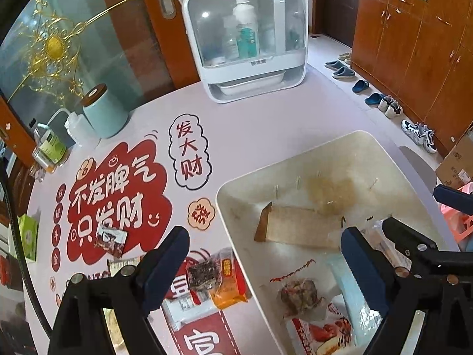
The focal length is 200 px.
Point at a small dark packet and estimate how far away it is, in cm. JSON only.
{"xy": [111, 241], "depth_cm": 28.1}
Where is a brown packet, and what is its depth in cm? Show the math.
Pixel: (297, 227)
Endpoints: (297, 245), (302, 207)
Size in pixels = √((302 - 297)² + (245 - 207)²) = 38 px
Actual size ≈ 5.6 cm
Depth = focal length × actual size / size in pixels = 200 × 5.6 / 38 = 29.5 cm
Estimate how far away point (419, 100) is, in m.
1.197
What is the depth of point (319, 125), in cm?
40.4
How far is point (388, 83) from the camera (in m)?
1.442
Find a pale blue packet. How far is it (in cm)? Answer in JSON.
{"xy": [350, 294], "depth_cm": 21.4}
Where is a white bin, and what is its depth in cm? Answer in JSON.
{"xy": [238, 188], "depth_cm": 25.9}
